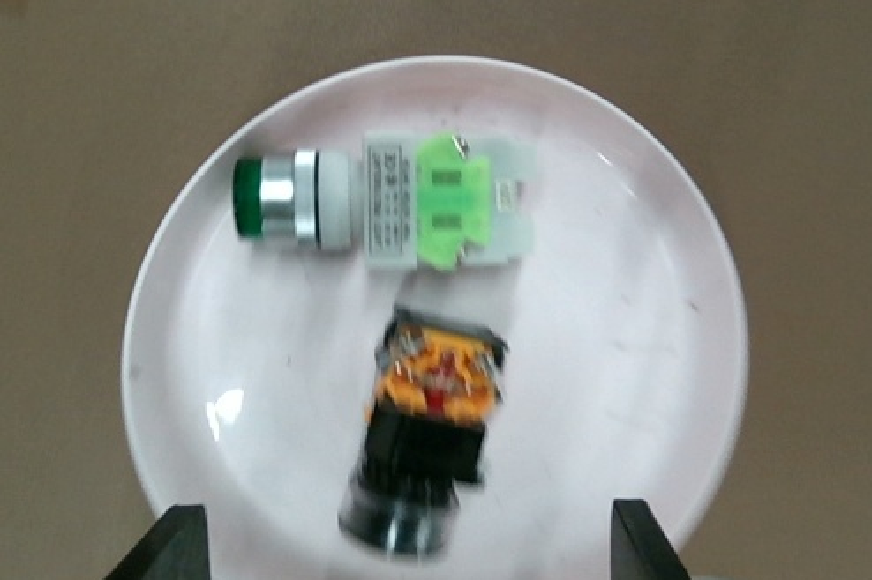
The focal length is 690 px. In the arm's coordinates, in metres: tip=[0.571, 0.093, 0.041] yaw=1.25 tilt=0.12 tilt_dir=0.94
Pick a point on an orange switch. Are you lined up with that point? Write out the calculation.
Orange switch: at (426, 429)
Spot straight below the gripper: (409, 467)
Error right in the image ≈ 0.006 m
Error up in the image ≈ 0.011 m
Image right, in the arm's axes = (cos(yaw), sin(yaw)) = (cos(1.25), sin(1.25)) = (0.315, 0.949)
Image up, in the arm's axes = (-sin(yaw), cos(yaw)) = (-0.949, 0.315)
Move = error right × image right + error up × image up = 0.006 × (0.315, 0.949) + 0.011 × (-0.949, 0.315) = (-0.009, 0.009) m
Target = tip + move = (0.571, 0.093) + (-0.009, 0.009) = (0.562, 0.102) m
Distance to move = √((-0.009)² + 0.009²) = 0.013 m
Lined up (within 0.02 m)? 0.013 < 0.02, so yes
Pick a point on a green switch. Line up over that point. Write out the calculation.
Green switch: at (382, 200)
Spot straight below the gripper: (409, 467)
Error right in the image ≈ -0.004 m
Error up in the image ≈ 0.076 m
Image right, in the arm's axes = (cos(yaw), sin(yaw)) = (cos(1.25), sin(1.25)) = (0.315, 0.949)
Image up, in the arm's axes = (-sin(yaw), cos(yaw)) = (-0.949, 0.315)
Move = error right × image right + error up × image up = -0.004 × (0.315, 0.949) + 0.076 × (-0.949, 0.315) = (-0.073, 0.020) m
Target = tip + move = (0.571, 0.093) + (-0.073, 0.020) = (0.498, 0.113) m
Distance to move = √((-0.073)² + 0.020²) = 0.076 m
Lined up to begin with (within 0.02 m)? 0.076 ≥ 0.02, so no
